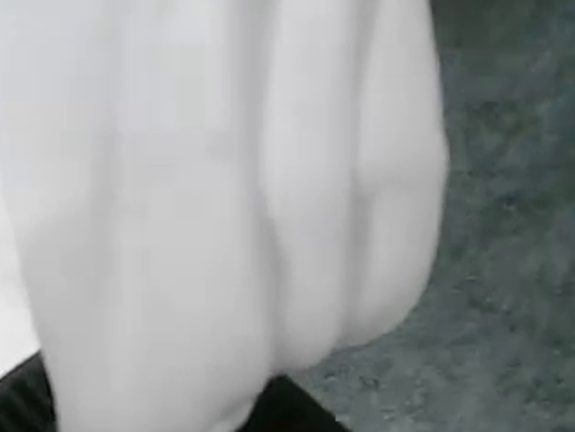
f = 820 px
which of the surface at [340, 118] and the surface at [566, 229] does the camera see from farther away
surface at [566, 229]
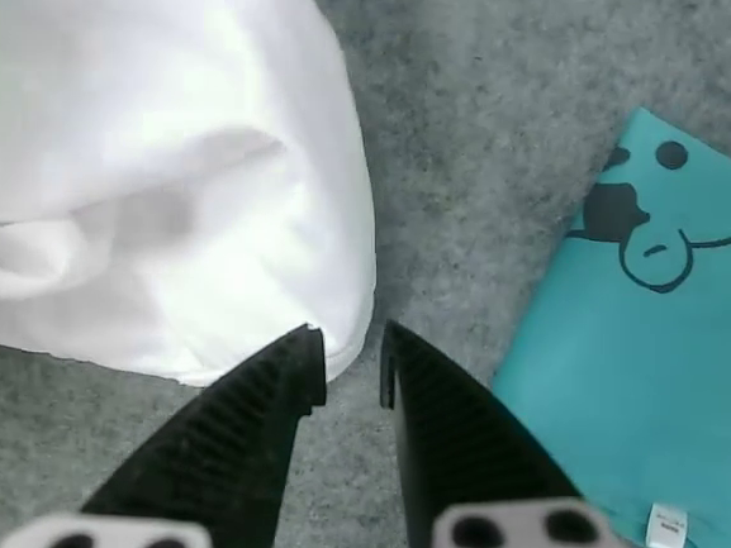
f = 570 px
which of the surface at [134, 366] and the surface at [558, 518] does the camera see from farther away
surface at [134, 366]
